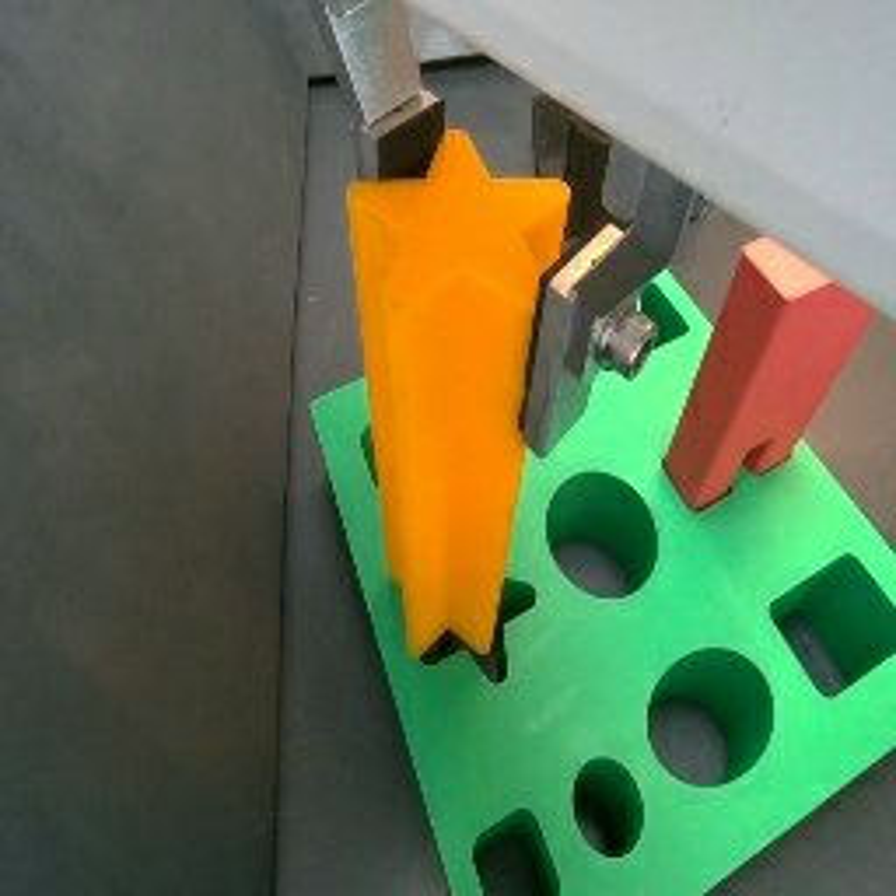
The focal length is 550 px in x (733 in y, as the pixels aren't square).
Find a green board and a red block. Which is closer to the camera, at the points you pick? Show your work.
Green board: at (547, 757), depth ≈ 21.8 cm
Red block: at (782, 337), depth ≈ 19.7 cm
Compare the depths: 19.7 < 21.8
Closer to the camera: red block
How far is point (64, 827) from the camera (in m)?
0.192
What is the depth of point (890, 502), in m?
0.320
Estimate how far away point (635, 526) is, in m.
0.283
